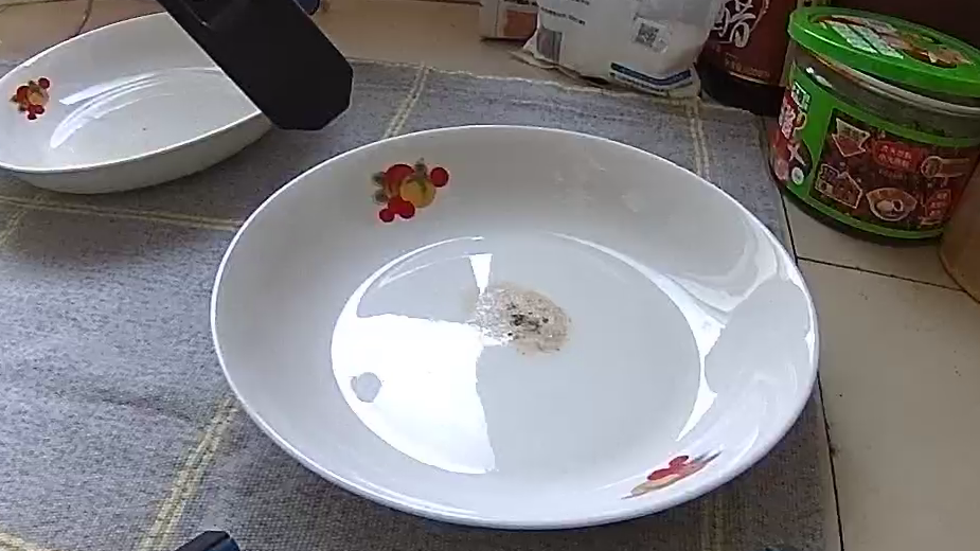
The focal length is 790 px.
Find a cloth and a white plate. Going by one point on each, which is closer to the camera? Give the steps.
Cloth: pixel (29, 416), depth ≈ 22.3 cm
White plate: pixel (476, 325), depth ≈ 25.9 cm
Depths: 22.3 < 25.9
Answer: cloth
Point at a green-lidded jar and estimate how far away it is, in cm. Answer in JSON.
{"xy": [888, 114], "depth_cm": 28.0}
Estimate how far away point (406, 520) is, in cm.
20.7
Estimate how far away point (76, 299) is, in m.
0.265
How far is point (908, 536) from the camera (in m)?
0.210
